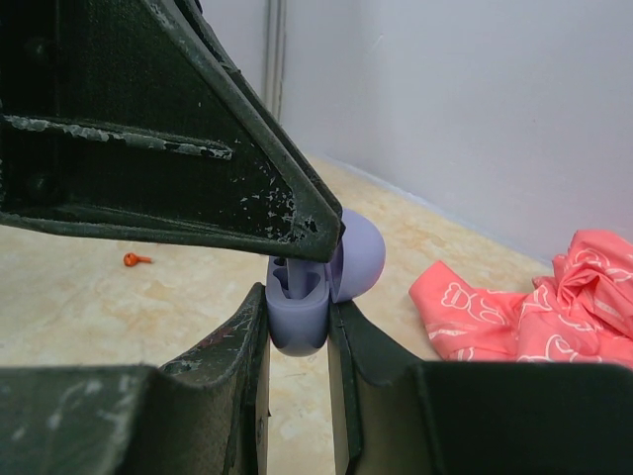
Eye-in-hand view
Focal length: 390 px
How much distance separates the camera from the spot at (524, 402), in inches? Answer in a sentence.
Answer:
The spot at (524, 402) has a depth from the camera of 1.3 in.
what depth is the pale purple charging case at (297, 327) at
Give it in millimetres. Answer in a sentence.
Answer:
The pale purple charging case at (297, 327) appears at a camera distance of 116 mm.
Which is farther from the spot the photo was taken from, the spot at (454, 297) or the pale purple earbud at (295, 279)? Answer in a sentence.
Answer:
Between the spot at (454, 297) and the pale purple earbud at (295, 279), the more distant from the lens is the spot at (454, 297).
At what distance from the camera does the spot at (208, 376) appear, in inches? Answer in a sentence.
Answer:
The spot at (208, 376) is at a depth of 2.7 in.
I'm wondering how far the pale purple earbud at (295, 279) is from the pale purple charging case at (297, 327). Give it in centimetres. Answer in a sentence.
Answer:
The pale purple charging case at (297, 327) and the pale purple earbud at (295, 279) are 1.4 cm apart.
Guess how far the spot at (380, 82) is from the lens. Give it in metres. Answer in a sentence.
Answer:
The z-distance from the camera to the spot at (380, 82) is 0.693 m.
